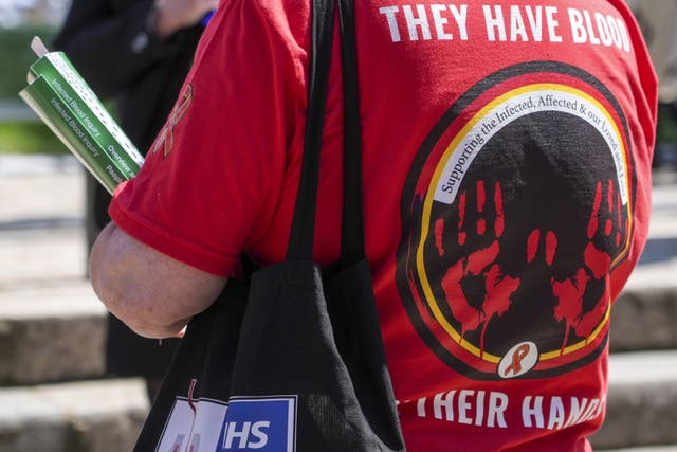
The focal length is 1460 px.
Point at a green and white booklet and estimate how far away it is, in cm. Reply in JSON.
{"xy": [79, 118], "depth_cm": 152.4}
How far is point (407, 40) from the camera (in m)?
1.423
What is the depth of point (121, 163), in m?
1.560
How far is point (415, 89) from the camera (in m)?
1.419
